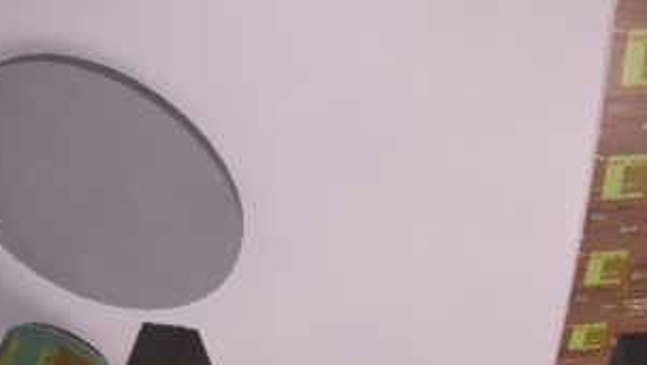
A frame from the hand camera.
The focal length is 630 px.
Input: How far away does the coaster near column 97, row 182 sit from the point where this was shot, in centimetres?
Output: 17.3 cm
Input: What distance is the point at column 517, row 240 from the camera at, in centimetres?
Output: 17.3 cm
Input: Need depth of the point at column 253, row 291 from the camera. Use centimetres.
Output: 20.2 cm
Input: For my depth test, please say which of the point at column 622, row 233 and the point at column 440, row 212 is the farther object.
Output: the point at column 622, row 233
Input: The point at column 28, row 33 is how far from the camera, in centimetres?
Output: 14.7 cm
Input: how far is the coaster near column 97, row 182 from the point at column 28, row 33 in real life
Use centimetres.
Output: 4.7 cm
